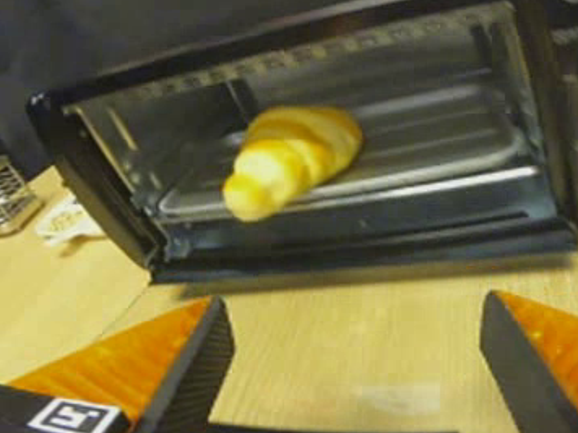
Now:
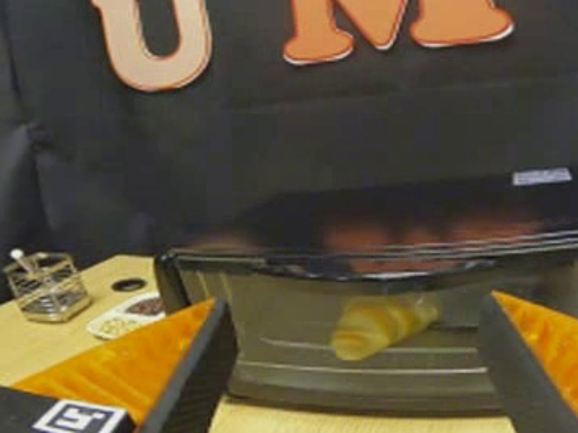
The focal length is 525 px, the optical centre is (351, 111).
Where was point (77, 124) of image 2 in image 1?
[1, 32]
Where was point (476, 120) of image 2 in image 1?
out of view
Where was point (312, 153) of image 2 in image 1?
[227, 3]
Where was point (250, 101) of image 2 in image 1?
out of view
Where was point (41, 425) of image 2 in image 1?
on the gripper
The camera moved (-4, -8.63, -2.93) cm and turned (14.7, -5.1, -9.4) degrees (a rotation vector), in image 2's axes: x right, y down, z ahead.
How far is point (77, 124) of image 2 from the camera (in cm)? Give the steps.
Same point in image 1: (1, 32)
Lens distortion: too large to triangulate
Estimated depth: about 101.0 cm
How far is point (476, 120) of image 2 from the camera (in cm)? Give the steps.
Same point in image 1: out of view, so can't triangulate
Estimated depth: about 76.8 cm
